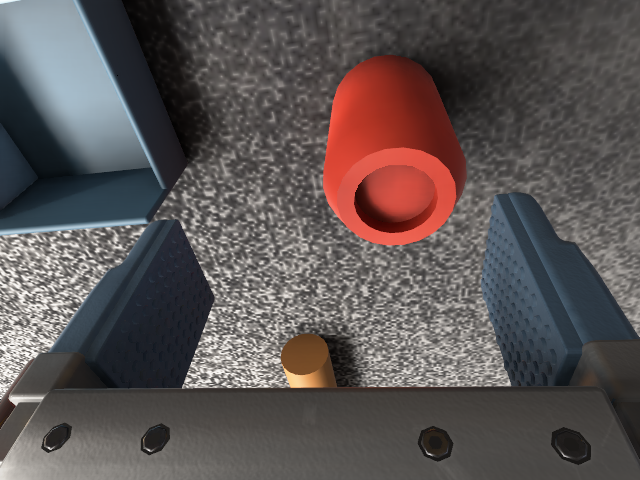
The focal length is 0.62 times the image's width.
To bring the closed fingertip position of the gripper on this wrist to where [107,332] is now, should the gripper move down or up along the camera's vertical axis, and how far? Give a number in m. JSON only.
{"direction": "down", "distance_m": 0.017}

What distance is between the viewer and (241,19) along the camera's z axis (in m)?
0.19

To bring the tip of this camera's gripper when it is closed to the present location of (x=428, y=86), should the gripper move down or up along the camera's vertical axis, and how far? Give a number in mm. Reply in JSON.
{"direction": "up", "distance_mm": 71}

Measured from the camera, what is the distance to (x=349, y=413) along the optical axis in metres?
0.06

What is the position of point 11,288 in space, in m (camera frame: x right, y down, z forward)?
(-0.259, 0.041, 0.336)

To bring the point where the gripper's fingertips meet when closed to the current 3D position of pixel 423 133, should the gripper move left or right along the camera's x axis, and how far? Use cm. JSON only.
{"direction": "right", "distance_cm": 3.1}

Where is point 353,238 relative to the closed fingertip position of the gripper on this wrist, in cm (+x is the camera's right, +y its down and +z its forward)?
(1.8, -0.5, 14.1)

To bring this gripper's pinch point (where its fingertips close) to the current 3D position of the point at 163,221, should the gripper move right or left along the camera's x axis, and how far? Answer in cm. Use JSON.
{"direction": "left", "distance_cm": 5.4}

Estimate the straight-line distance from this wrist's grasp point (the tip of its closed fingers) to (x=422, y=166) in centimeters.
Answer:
4.4

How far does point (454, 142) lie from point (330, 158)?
45 millimetres

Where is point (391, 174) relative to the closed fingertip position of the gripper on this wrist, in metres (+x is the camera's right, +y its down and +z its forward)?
(0.022, -0.029, 0.018)

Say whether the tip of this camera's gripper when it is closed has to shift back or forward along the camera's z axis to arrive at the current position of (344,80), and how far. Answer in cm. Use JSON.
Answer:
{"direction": "forward", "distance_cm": 6.8}

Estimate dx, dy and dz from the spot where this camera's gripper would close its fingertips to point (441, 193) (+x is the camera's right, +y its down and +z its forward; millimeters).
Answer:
(39, -21, 14)

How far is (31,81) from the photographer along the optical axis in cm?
21.2

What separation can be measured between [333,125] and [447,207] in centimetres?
6.0

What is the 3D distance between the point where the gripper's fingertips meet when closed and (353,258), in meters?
0.15

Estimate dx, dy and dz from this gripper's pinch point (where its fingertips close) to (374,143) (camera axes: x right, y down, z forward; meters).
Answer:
(0.014, -0.038, 0.007)

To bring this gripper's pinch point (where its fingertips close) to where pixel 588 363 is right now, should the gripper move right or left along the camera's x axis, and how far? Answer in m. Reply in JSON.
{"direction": "right", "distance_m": 0.042}

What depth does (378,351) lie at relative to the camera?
353mm

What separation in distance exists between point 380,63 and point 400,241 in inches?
3.44
